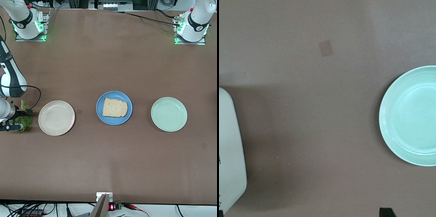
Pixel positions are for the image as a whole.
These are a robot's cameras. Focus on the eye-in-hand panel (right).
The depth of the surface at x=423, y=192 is 55.4 cm.
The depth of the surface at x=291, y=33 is 53.8 cm.
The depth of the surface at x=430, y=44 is 52.8 cm.
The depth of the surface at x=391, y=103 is 53.0 cm.
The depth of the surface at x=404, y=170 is 55.2 cm.
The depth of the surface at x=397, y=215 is 56.1 cm.
